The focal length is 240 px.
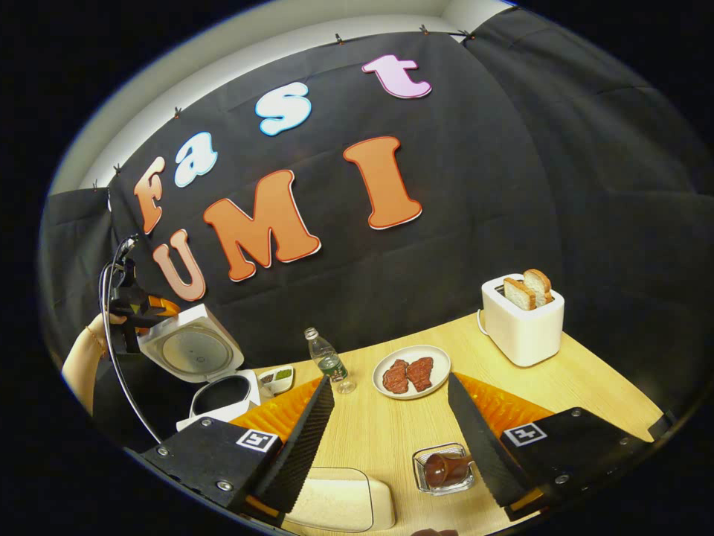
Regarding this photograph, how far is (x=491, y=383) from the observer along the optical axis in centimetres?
38.4

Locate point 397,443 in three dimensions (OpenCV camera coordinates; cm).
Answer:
(6.4, 37.4, 32.7)

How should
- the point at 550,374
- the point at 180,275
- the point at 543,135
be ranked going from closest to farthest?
1. the point at 550,374
2. the point at 543,135
3. the point at 180,275

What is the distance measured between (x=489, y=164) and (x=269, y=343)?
1108 mm

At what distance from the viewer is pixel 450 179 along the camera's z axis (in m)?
0.674

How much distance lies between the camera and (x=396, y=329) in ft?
2.682

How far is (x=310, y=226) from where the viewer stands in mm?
738

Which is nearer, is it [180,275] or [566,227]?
[566,227]

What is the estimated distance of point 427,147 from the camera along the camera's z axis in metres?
0.650

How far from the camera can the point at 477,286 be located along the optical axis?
2.498 ft

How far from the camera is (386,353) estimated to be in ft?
2.243

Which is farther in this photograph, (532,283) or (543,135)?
(543,135)

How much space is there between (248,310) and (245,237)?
0.307 meters

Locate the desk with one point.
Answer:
(576, 387)

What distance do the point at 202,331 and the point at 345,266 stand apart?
0.493 metres

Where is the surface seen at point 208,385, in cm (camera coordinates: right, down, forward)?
(-43.2, 36.6, 49.3)

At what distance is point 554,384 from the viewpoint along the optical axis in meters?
0.281

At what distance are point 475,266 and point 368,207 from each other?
42.5 cm
